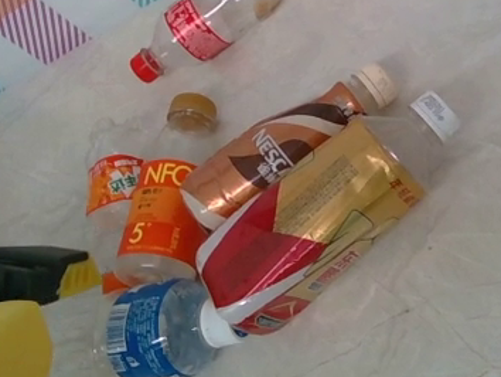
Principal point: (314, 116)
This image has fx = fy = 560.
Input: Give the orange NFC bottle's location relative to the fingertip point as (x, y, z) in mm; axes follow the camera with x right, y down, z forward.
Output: (-108, 50, 295)
